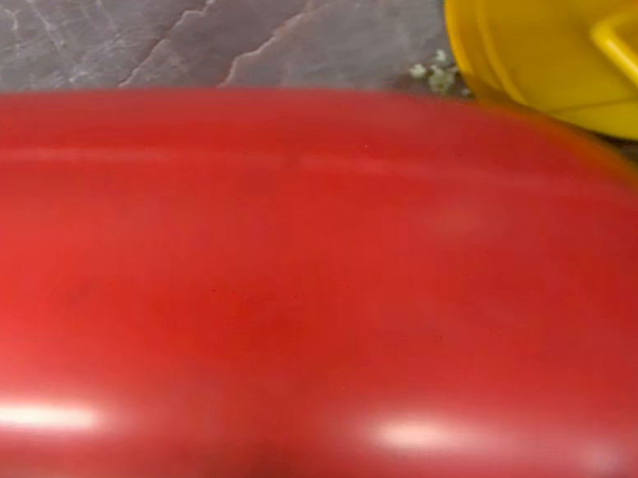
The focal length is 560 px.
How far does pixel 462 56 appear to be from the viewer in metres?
0.197

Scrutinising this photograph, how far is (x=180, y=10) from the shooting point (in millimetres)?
174

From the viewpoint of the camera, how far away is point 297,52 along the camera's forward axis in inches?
7.35

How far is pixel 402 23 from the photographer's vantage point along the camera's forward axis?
0.643ft

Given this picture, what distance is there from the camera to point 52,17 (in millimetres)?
161

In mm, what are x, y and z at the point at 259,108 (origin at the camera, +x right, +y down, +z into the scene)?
(-5, -9, 42)

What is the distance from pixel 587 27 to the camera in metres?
0.144

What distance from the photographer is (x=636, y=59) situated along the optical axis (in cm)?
13.9

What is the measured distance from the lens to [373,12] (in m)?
0.193

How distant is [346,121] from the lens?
4.2cm

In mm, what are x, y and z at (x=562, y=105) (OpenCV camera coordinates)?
(62, -35, 173)
